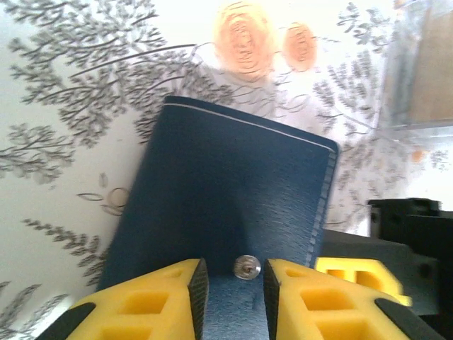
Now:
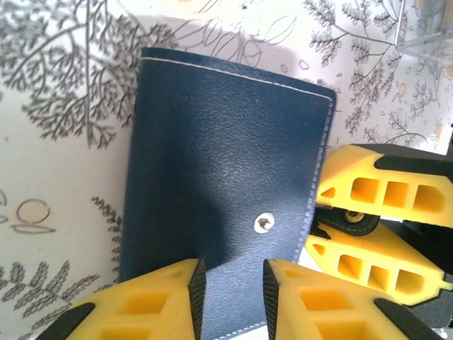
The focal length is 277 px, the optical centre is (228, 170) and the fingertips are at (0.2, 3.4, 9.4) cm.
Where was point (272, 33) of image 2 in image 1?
[293, 104]
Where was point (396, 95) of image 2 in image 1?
[374, 167]
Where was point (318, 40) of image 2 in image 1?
[321, 114]
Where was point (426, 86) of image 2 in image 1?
[396, 165]
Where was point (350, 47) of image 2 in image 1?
[343, 124]
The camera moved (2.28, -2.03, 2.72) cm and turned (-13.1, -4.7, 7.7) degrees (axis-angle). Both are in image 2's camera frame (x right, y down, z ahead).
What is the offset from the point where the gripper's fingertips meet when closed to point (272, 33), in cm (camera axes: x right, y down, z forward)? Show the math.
Same point in image 1: (293, 104)
Lens distortion: small
Without the rotation = (293, 104) rotated by (13.1, 4.7, -7.7) degrees = (310, 18)
Parallax in x = 310 − 272 = 38 px
Pixels from centre = 310 − 228 = 82 px
Depth = (focal length × move right − pixels from centre × move ahead) ÷ parallax = (277 × 2.28 − 82 × 2.72) ÷ 38 = (631.56 − 223.04) ÷ 38 = 408.52 ÷ 38 = 10.8 cm
Right of the camera = (x − centre x) × depth ÷ focal length = (272 − 228) × 10.8 ÷ 277 = 1.7 cm
Down from the camera = (y − centre y) × depth ÷ focal length = (33 − 170) × 10.8 ÷ 277 = -5.3 cm
Offset = (right, down, depth) − fingertips = (1.7, -5.3, 10.8) − (0.2, 3.4, 9.4) = (1.5, -8.7, 1.4) cm
Would the fingertips close on that exact spot? no
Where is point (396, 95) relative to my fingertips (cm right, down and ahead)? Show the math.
Same point in image 1: (374, 167)
Lens distortion: small, but the point shifts too little to triangulate reliably
Depth ≈ 18.7 cm
Right of the camera = (x − centre x) × depth ÷ focal length = (396 − 228) × 18.7 ÷ 277 = 11.3 cm
Down from the camera = (y − centre y) × depth ÷ focal length = (95 − 170) × 18.7 ÷ 277 = -5.1 cm
Offset = (right, down, depth) − fingertips = (11.3, -5.1, 18.7) − (0.2, 3.4, 9.4) = (11.1, -8.5, 9.3) cm
Would the fingertips close on that exact spot? no
